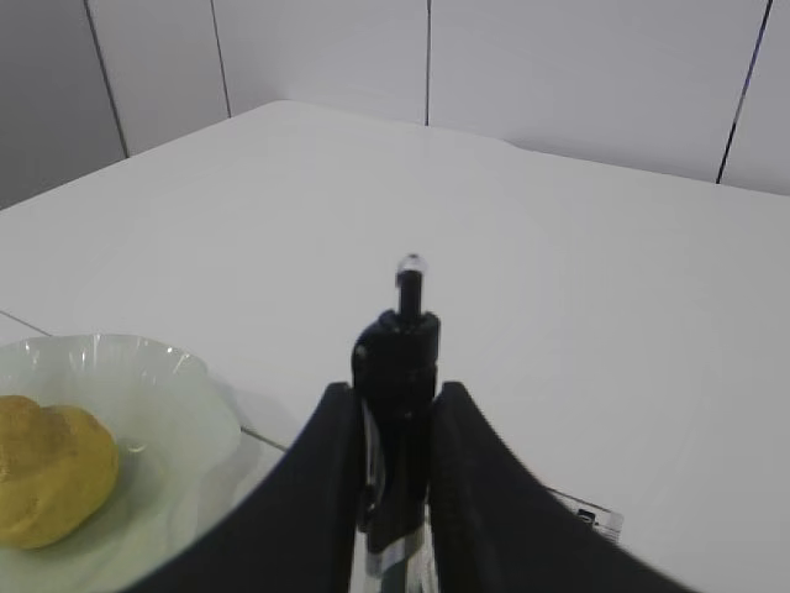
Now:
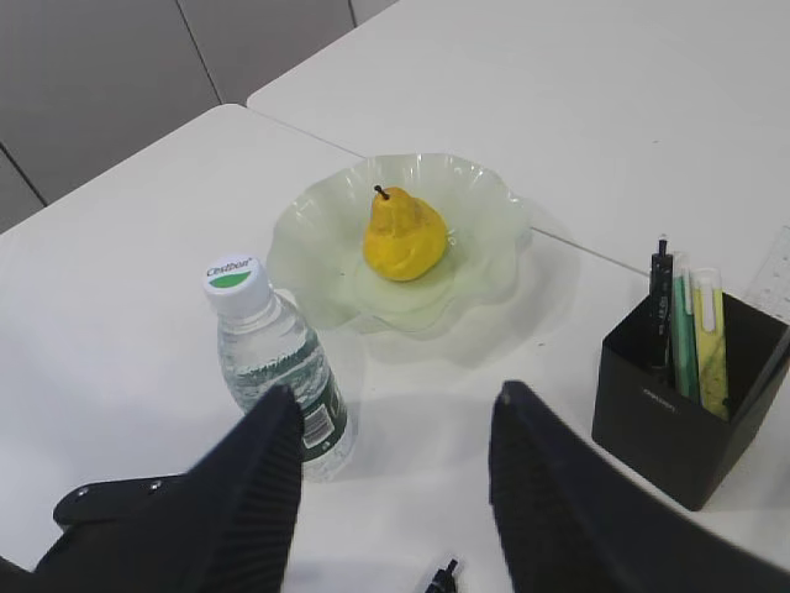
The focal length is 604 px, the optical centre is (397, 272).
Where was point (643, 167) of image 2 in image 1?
hidden
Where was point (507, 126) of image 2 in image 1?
[253, 291]
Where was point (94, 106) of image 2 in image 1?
out of view
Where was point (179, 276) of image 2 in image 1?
out of view
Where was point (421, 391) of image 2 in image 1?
out of view
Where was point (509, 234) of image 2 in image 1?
[210, 458]
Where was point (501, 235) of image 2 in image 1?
[201, 459]
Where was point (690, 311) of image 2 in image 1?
out of view
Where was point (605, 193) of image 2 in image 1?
hidden
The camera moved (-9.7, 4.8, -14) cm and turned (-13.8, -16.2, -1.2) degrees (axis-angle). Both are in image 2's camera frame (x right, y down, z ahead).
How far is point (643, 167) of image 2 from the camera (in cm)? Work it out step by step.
Match in image 1: hidden, so can't triangulate
Depth by eye ~ 59.6 cm
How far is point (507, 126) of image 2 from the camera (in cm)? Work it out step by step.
Match in image 1: (253, 291)
Lens distortion: small
Without the rotation = (253, 291) rotated by (13.8, 16.2, 1.2) degrees = (427, 143)
Parallax in x = 427 - 507 = -80 px
Pixels from centre = 427 - 397 = 30 px
Depth = (focal length * move right - pixels from centre * move ahead) / parallax = (604 * (-9.7) - 30 * (-14)) / (-80) = (-5858.8 - (-420)) / (-80) = -5438.8 / (-80) = 68.0 cm
